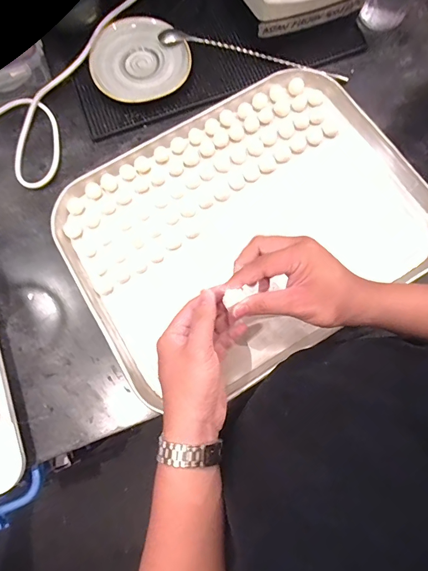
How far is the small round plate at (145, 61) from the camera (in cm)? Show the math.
Edge pixels: (88, 60), (192, 60)
Physical span across the line of sight ≈ 15.7 cm
Span in the image = 192 - 88 = 104 px
Focal length ≈ 370 px
Depth = focal length * physical span / span in the image = 370 * 15.7 / 104 = 55.9 cm
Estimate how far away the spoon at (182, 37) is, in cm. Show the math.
Edge pixels: (157, 36), (345, 75)
Physical span across the line of sight ≈ 29.0 cm
Span in the image = sqrt((345 - 157)^2 + (75 - 36)^2) = 192 px
Depth = focal length * physical span / span in the image = 370 * 29.0 / 192 = 55.9 cm
